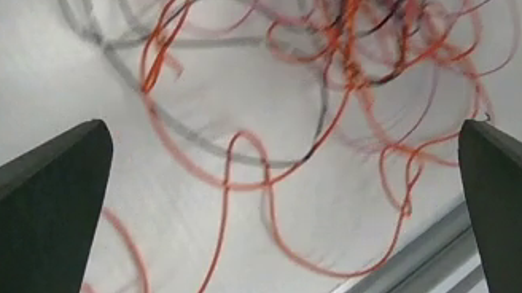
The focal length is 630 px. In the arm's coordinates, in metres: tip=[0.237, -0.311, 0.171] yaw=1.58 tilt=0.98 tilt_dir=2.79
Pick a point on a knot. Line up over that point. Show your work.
Knot: pixel (347, 35)
Spot straight below the gripper: (127, 102)
Gap right in the image: about 0.122 m
Gap up in the image: about 0.033 m
Image right, in the arm's axes = (cos(yaw), sin(yaw)) = (cos(1.58), sin(1.58)) = (-0.009, 1.000)
Image up, in the arm's axes = (-sin(yaw), cos(yaw)) = (-1.000, -0.009)
Move = gap right * image right + gap up * image up = 0.122 * (-0.009, 1.000) + 0.033 * (-1.000, -0.009) = (-0.034, 0.122) m
Goal = tip + move = (0.237, -0.311) + (-0.034, 0.122) = (0.203, -0.189) m
Length of the move = sqrt((-0.034)^2 + 0.122^2) = 0.127 m
Lined up to begin with (within 0.02 m)? 0.127 >= 0.02, so no
